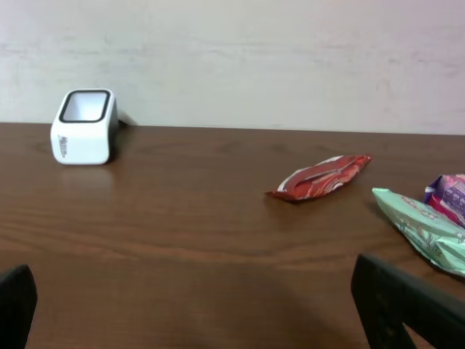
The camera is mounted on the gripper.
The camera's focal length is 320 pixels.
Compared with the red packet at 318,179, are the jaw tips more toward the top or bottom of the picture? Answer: The jaw tips are closer to the bottom edge than the red packet at 318,179.
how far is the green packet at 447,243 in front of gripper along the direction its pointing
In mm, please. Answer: 155 millimeters.
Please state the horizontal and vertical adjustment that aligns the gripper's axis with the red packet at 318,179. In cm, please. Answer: The sideways and vertical offset from the gripper's axis to the red packet at 318,179 is 16.7 centimeters to the right and 10.4 centimeters down.
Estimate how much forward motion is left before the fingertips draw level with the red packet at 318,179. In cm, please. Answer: Still 29.4 centimeters.
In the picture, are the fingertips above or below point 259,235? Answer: In the picture, the fingertips are below point 259,235.
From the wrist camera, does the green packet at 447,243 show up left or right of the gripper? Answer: Right, no doubt.
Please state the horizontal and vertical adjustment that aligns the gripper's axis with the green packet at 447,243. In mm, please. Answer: Shift 229 millimeters to the right and 100 millimeters down.
